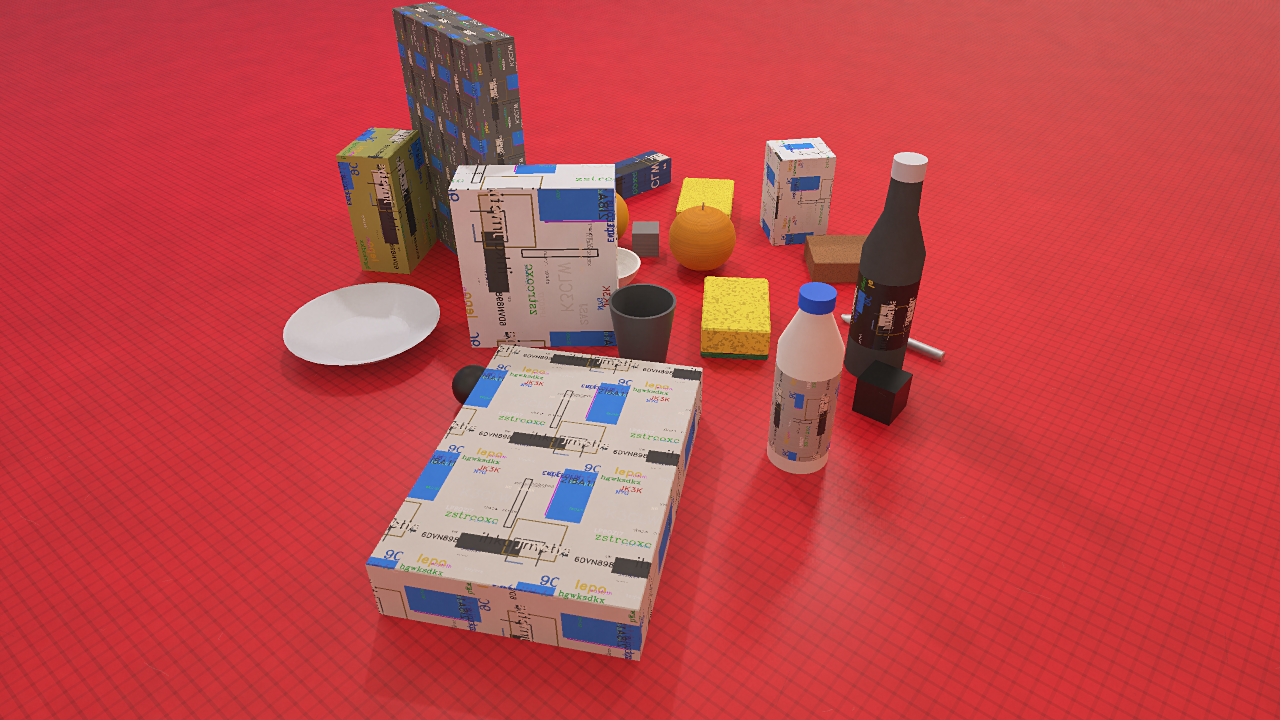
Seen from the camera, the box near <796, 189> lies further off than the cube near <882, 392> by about 273 millimeters.
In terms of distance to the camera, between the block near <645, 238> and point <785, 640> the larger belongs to the block near <645, 238>.
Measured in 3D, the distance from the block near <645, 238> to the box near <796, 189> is 202 millimeters.
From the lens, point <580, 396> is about 769 millimeters away.
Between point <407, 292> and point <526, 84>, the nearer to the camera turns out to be point <407, 292>.
